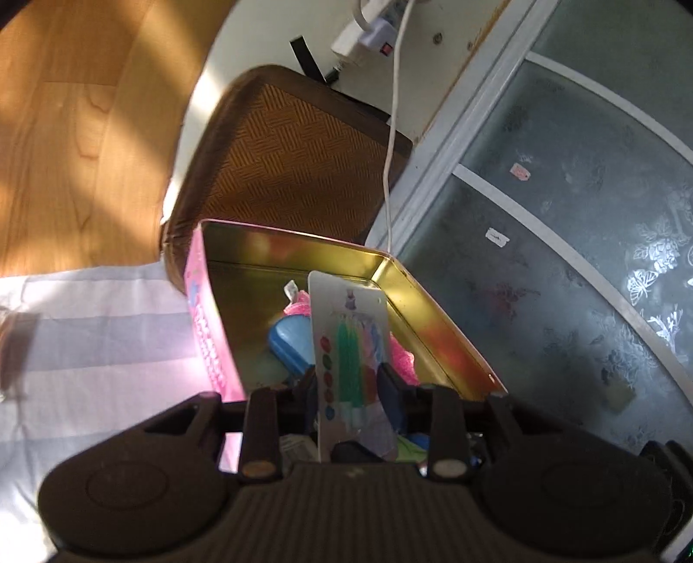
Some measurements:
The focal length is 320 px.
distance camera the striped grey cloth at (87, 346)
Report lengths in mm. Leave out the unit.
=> 203
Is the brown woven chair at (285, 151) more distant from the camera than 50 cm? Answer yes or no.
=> No.
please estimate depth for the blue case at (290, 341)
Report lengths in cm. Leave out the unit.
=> 29.4
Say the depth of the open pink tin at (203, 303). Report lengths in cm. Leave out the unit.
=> 25.0
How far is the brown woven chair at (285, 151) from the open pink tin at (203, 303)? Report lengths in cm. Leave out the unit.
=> 23.0
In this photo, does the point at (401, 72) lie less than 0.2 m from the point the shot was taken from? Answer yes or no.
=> No.
